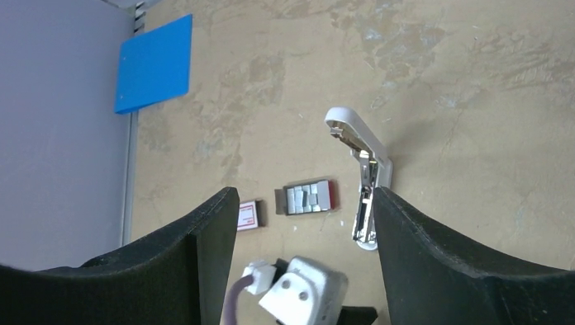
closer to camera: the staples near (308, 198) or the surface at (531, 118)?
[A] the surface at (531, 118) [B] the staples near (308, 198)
[A] the surface at (531, 118)
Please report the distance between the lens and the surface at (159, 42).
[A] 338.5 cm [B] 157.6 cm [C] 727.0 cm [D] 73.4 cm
[D] 73.4 cm
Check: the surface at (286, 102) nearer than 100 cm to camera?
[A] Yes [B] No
[A] Yes
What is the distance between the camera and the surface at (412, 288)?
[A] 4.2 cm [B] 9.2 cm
[B] 9.2 cm
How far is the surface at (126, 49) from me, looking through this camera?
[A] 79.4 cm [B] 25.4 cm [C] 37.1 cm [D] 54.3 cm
[A] 79.4 cm
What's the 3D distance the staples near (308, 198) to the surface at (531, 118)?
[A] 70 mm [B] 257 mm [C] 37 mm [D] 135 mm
[B] 257 mm
